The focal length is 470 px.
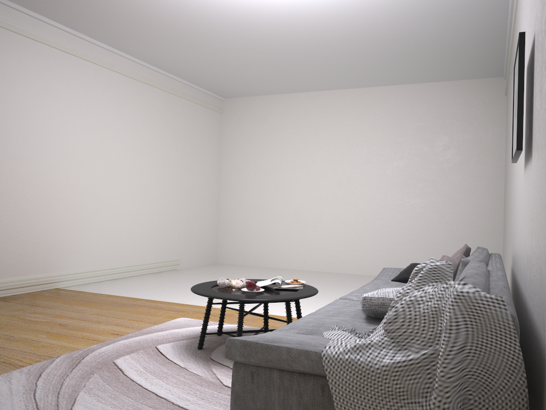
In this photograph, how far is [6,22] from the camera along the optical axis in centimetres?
512

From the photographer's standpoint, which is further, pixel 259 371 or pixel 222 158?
pixel 222 158

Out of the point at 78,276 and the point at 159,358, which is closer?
the point at 159,358

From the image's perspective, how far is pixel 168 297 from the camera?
546cm

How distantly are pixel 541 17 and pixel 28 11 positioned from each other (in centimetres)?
541

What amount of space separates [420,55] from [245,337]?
5547mm

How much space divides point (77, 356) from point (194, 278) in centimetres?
385

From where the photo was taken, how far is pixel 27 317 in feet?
13.9

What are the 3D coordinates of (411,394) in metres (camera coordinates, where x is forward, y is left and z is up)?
(1.60, -0.41, -0.64)

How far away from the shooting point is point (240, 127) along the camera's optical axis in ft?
29.8

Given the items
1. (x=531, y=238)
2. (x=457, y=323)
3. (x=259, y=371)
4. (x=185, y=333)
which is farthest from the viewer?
(x=185, y=333)

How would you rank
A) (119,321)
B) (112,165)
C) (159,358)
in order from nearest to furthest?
1. (159,358)
2. (119,321)
3. (112,165)

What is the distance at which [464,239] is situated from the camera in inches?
293

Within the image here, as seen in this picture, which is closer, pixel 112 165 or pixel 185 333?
pixel 185 333

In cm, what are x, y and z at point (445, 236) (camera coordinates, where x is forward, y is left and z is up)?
(756, -246, -50)

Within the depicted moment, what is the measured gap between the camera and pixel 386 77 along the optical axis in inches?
296

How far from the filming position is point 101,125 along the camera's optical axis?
6.40 metres

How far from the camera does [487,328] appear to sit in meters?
1.55

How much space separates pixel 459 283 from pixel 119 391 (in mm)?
1919

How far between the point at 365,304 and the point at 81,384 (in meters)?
1.66

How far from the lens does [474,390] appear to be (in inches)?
61.8

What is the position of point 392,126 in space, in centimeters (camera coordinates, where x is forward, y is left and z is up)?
(794, -169, 133)

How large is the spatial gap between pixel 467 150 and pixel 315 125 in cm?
261
